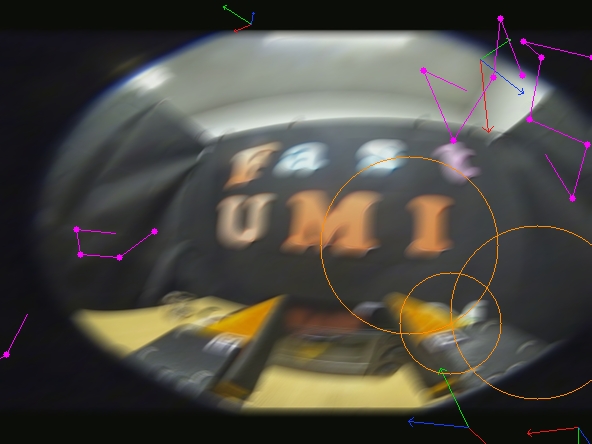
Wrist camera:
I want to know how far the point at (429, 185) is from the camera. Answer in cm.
Roughly 71.7 cm from the viewpoint.
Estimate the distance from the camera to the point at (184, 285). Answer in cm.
Looks like 108.5 cm.
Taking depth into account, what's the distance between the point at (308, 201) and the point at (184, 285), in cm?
Best guess: 100.5 cm.
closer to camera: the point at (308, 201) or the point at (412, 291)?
Closer: the point at (412, 291)
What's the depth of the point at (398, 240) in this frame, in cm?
Its depth is about 71.4 cm.
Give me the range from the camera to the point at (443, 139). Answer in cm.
It's 74.1 cm away.
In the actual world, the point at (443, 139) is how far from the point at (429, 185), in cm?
36.8 cm
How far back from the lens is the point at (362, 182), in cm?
Its depth is about 82.9 cm.
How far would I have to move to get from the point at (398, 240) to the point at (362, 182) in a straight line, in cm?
About 33.2 cm.
